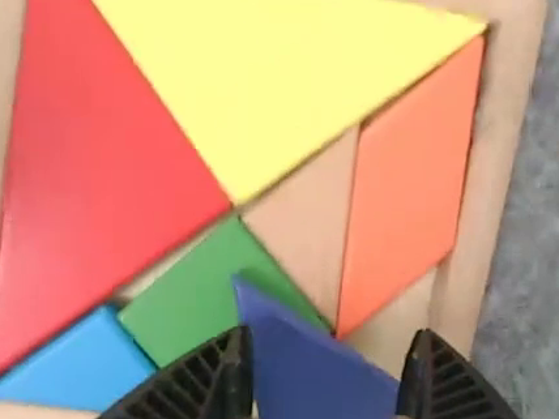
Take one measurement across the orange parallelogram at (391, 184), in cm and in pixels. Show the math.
Physical size ≈ 2.6 cm
Edges: (353, 178), (462, 195)
Size in the image = sqrt((462 - 353)^2 + (195 - 178)^2) = 110 px
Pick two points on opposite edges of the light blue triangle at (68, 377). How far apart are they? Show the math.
Physical size ≈ 1.9 cm
Edges: (45, 346), (92, 410)
Size in the image = sqrt((92 - 45)^2 + (410 - 346)^2) = 79 px
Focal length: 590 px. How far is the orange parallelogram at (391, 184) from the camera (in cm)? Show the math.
Depth = focal length * physical size / size in the image = 590 * 2.6 / 110 = 13.9 cm
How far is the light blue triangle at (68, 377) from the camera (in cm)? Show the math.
Depth = focal length * physical size / size in the image = 590 * 1.9 / 79 = 14.2 cm
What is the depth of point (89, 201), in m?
0.14
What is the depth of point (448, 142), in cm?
13.9
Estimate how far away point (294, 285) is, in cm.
14.0
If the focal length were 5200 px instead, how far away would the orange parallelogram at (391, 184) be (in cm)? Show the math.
Depth = focal length * physical size / size in the image = 5200 * 2.6 / 110 = 122.9 cm
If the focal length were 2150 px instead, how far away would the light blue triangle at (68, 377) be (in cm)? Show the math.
Depth = focal length * physical size / size in the image = 2150 * 1.9 / 79 = 51.7 cm
